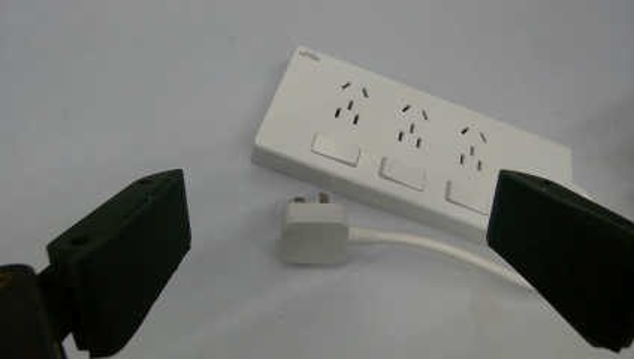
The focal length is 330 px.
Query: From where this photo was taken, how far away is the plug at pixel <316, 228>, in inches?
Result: 6.7
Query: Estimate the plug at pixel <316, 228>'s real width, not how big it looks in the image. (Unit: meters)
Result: 0.035
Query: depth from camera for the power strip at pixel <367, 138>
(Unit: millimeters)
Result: 208
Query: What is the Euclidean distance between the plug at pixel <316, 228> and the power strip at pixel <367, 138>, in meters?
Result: 0.072
